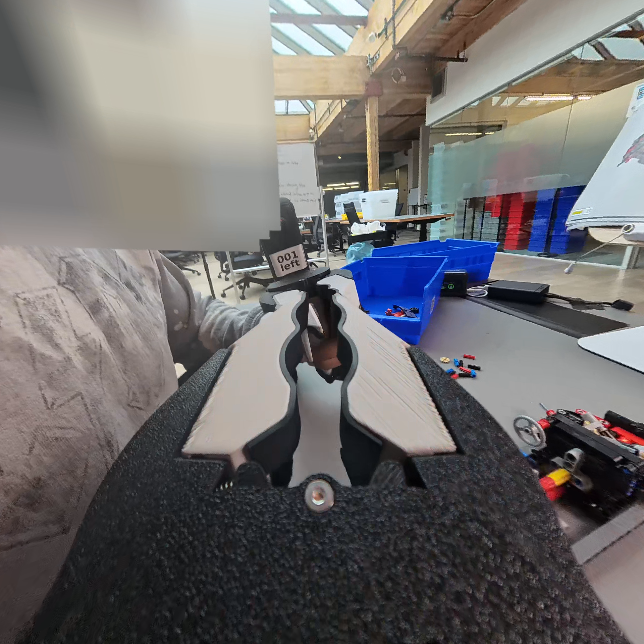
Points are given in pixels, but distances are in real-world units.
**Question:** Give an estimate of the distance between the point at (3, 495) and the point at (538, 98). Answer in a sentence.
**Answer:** The real-world distance between the point at (3, 495) and the point at (538, 98) is approximately 559.1 cm.

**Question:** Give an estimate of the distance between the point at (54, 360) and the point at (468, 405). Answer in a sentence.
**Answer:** The real-world distance between the point at (54, 360) and the point at (468, 405) is approximately 19.3 cm.

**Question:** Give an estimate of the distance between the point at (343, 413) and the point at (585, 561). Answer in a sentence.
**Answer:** The real-world distance between the point at (343, 413) and the point at (585, 561) is approximately 22.6 cm.

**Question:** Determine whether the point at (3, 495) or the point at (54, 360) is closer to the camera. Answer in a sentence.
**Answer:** Of the two, the point at (3, 495) and the point at (54, 360), the one nearest the camera is the point at (3, 495).

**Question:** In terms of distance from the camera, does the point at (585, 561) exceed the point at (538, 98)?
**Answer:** No

